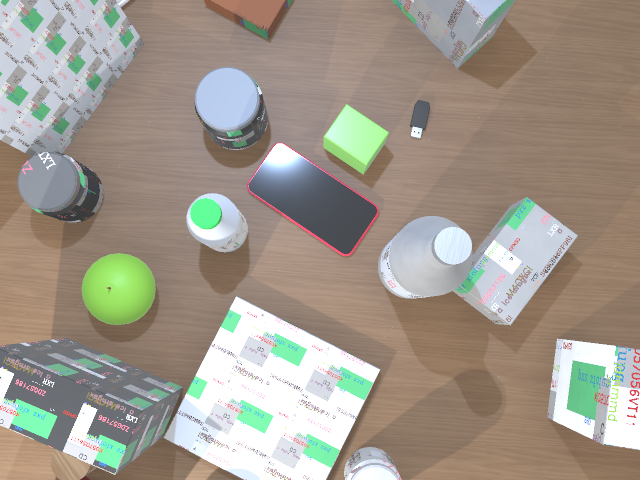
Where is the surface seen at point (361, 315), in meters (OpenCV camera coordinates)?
(0.049, 0.089, 0.905)

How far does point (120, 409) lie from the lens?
27.36 inches

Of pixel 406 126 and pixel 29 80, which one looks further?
pixel 406 126

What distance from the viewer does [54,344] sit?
829mm

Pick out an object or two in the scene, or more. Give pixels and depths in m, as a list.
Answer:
- jar (60, 187): 0.821 m
- box (514, 261): 0.836 m

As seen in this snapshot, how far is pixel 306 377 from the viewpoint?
87.8 cm

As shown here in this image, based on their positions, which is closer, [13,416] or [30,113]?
[13,416]

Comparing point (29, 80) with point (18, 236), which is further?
point (18, 236)

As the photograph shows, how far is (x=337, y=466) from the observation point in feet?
2.92

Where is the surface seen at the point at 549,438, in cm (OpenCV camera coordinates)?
(26.7, 23.1, 89.2)

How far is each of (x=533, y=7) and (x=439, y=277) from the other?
434 millimetres

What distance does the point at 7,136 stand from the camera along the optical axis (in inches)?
30.72

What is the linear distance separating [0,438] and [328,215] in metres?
0.46

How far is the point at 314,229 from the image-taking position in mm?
906

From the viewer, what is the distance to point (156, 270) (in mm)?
910

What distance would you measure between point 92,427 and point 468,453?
43.3 cm

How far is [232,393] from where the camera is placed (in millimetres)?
876

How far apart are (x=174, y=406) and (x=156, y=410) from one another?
120mm
